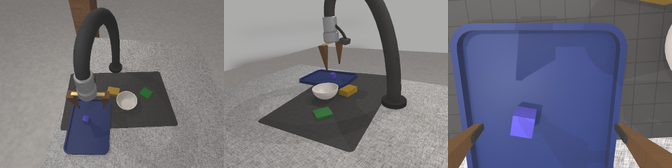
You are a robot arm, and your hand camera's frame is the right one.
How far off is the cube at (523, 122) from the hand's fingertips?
~6.3 cm.
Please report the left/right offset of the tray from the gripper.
0.1 cm right.
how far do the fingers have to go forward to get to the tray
~7.6 cm.
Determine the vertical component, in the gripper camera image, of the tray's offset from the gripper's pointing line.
1.3 cm up.
